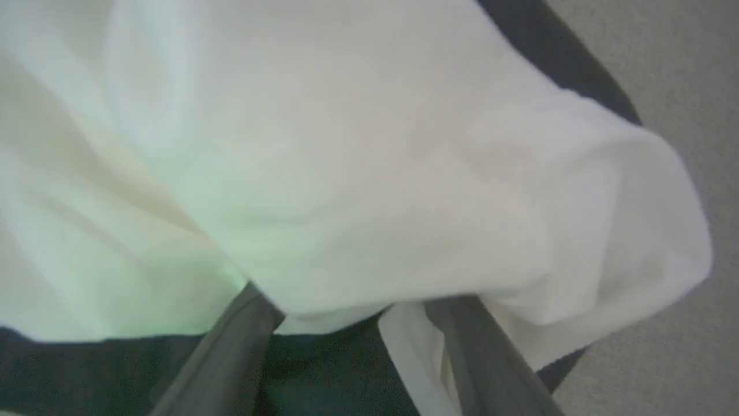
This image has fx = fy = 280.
Depth to the spot at x=638, y=74, please. Roughly is fine. 16 centimeters
How far is the spot at x=657, y=78 from where the picture was taken? Roughly is fine. 16 centimeters
What distance is there between the spot at x=657, y=78 and the spot at x=618, y=22? Roughly is fine. 4 centimeters
Camera-to-spot at x=667, y=117 range? Roughly is fine. 16 centimeters
What depth does the camera see the spot at x=618, y=22 at? Roughly is fine. 16 centimeters
